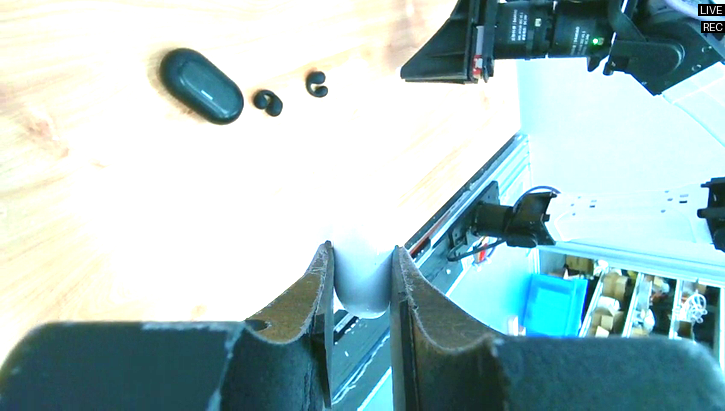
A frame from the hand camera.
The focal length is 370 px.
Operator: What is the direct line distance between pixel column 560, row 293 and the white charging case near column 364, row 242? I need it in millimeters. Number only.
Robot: 996
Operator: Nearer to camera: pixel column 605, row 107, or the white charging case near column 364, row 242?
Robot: white charging case near column 364, row 242
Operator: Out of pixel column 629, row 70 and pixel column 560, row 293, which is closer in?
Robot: pixel column 629, row 70
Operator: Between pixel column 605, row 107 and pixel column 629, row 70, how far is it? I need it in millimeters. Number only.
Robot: 478
